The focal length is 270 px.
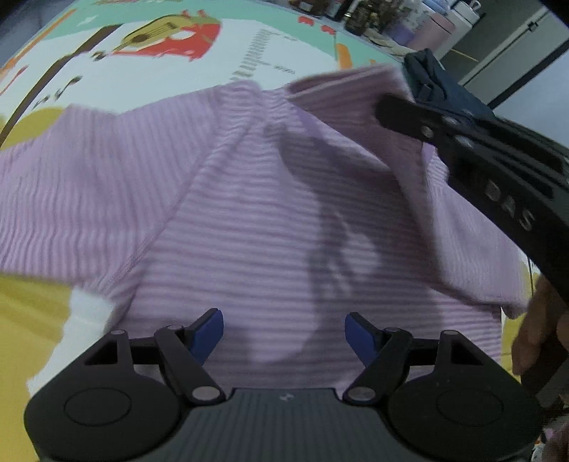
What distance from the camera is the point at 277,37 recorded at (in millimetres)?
310

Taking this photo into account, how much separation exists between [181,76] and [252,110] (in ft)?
0.317

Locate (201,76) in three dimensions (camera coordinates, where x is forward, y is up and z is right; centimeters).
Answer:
(22.5, 18.4, -8.6)

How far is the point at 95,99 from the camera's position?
0.576 ft

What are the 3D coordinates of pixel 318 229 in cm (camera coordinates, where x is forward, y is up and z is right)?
(20.7, 1.8, 2.7)

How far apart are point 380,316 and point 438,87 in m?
0.380

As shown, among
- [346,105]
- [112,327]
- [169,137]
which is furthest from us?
[169,137]

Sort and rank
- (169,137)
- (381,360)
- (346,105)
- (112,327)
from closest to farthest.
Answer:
1. (381,360)
2. (112,327)
3. (346,105)
4. (169,137)

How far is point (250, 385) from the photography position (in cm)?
15.6

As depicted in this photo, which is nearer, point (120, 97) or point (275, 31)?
point (120, 97)

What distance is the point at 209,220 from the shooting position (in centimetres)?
17.9

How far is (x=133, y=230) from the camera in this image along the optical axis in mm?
155

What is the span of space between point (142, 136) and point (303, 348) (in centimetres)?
20.3

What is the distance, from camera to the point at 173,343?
0.082 metres

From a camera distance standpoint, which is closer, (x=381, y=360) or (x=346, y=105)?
(x=381, y=360)

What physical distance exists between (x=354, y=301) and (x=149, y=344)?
0.155 metres

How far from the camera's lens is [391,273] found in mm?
221

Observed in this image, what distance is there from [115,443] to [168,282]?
129 millimetres

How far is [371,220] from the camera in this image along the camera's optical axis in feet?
0.751

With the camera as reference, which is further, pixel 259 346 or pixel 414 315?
pixel 414 315

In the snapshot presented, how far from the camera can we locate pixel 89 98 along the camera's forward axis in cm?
17.4

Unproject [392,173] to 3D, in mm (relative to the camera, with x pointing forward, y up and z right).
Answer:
(256, 82, 114)

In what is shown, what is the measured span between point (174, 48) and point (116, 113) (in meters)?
0.144
